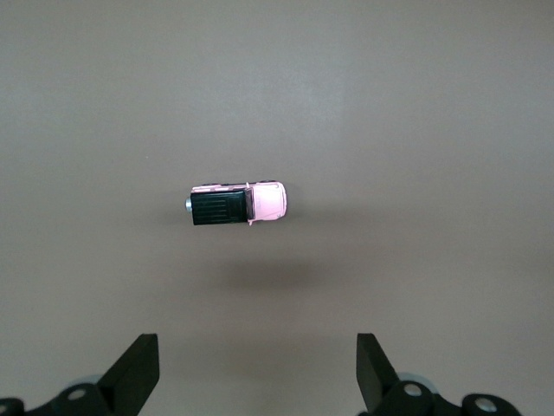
Tell me the gap between the fingertips and the tiny pale pink jeep toy @ column 258, row 201. (in centimeters) Format: JSON -> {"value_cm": 28.9}
